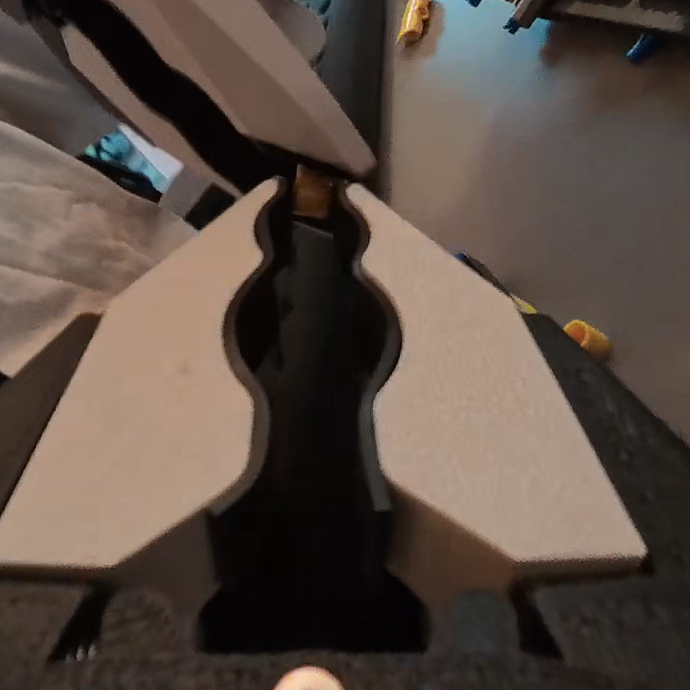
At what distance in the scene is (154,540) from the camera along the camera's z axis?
6.8 cm

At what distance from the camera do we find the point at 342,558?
19.2 centimetres

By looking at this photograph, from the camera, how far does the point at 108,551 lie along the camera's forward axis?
0.07 m

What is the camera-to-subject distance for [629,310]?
0.505ft

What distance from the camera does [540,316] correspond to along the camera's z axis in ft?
0.32

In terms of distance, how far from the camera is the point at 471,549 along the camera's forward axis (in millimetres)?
69
